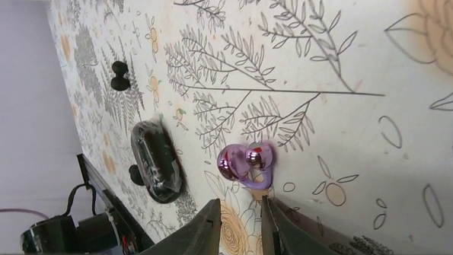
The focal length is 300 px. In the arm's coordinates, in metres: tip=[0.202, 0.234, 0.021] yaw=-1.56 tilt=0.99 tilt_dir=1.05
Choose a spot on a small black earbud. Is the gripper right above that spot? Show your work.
Small black earbud: pixel (119, 84)
Where the gripper would land: (260, 198)
Gap right in the picture ≈ -0.190 m
Gap up in the picture ≈ 0.036 m
Picture right, in the arm's axes = (cos(yaw), sin(yaw)) = (cos(-1.56), sin(-1.56)) = (0.011, -1.000)
Picture up, in the arm's axes = (-sin(yaw), cos(yaw)) = (1.000, 0.011)
Move = gap right × picture right + gap up × picture up = -0.190 × (0.011, -1.000) + 0.036 × (1.000, 0.011) = (0.034, 0.190) m
Goal = tip + move = (0.202, 0.234) + (0.034, 0.190) = (0.236, 0.424) m
Distance to move = √(0.034² + 0.190²) = 0.193 m
Lined up (within 0.02 m)? 0.193 ≥ 0.02, so no
